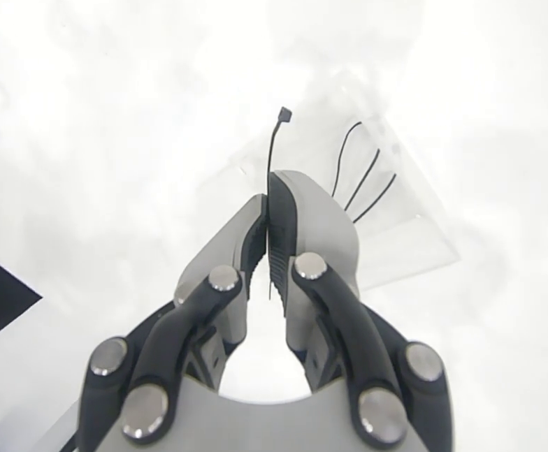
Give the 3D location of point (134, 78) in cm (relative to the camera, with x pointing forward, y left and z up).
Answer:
(18.4, 8.8, 9.4)

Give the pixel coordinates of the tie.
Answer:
(285, 114)

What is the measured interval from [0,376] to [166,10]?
283.4 cm

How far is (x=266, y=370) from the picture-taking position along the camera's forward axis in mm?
293

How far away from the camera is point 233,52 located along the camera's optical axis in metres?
0.158

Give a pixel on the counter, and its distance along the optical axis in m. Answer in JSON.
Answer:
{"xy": [72, 21], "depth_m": 0.177}

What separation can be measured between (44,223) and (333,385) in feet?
1.063

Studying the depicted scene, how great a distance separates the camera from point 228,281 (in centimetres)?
8.5

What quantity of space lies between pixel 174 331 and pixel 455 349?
8.05 inches

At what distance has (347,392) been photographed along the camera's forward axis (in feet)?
0.218

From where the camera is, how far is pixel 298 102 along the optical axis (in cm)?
16.2

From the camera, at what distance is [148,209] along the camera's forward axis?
0.786ft

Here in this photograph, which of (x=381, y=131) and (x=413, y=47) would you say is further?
(x=381, y=131)

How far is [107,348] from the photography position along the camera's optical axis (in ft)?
0.246

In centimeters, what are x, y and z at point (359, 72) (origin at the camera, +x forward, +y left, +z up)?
(14.6, -4.2, 7.6)

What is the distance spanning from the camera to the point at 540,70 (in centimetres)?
12.5

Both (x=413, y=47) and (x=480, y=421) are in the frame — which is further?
(x=480, y=421)

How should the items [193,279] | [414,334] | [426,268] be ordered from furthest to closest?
[414,334], [426,268], [193,279]

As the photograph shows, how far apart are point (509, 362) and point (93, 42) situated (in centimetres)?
32.5
